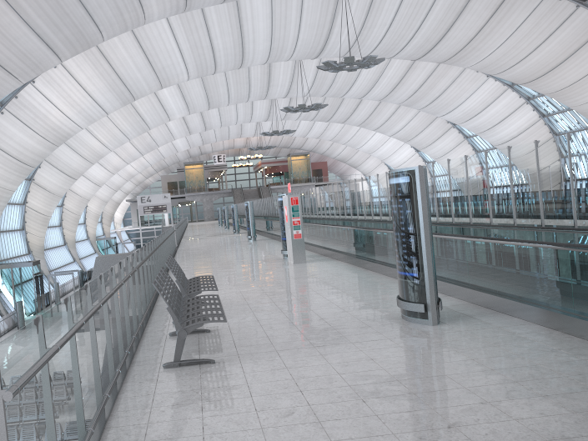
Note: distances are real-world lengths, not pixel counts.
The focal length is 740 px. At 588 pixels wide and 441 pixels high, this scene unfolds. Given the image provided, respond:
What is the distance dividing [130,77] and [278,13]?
10287 millimetres

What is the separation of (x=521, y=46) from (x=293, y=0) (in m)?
16.2

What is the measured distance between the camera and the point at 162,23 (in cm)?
4331

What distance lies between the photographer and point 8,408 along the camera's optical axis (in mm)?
3368

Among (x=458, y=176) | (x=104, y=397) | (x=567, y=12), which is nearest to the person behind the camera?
(x=104, y=397)

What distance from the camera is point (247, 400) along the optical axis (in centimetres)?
607

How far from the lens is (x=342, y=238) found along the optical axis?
19221mm

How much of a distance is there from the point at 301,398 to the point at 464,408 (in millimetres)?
1311

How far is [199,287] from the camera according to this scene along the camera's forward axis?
35.9ft

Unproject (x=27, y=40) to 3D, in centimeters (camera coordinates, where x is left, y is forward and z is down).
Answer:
(1068, 2895, -721)

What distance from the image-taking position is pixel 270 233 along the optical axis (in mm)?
36881

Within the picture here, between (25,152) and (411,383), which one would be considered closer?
(411,383)

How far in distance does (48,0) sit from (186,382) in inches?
963

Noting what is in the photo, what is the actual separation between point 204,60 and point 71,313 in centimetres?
4481

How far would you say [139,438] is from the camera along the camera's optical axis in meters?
5.24

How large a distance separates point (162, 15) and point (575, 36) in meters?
28.4

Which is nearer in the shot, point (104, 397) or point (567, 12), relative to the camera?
point (104, 397)

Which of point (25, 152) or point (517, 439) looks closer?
point (517, 439)

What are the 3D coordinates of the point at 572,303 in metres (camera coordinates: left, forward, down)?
(-2.85, 7.77, 0.84)

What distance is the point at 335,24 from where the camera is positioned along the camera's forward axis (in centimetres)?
4732

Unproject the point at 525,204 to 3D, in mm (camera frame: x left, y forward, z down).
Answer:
(-3700, 12051, -256)

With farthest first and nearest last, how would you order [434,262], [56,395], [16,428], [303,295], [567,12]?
1. [567,12]
2. [303,295]
3. [434,262]
4. [56,395]
5. [16,428]

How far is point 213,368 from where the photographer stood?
7416mm
